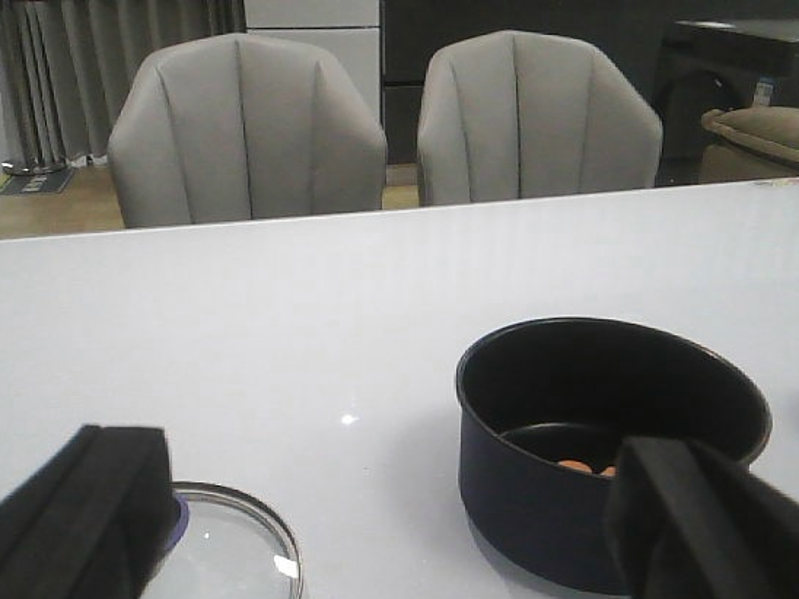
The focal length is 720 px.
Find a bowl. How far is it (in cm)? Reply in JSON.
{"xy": [553, 389], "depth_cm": 49.7}
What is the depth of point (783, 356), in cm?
61.3
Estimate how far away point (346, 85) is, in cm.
129.3
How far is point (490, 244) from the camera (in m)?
0.847
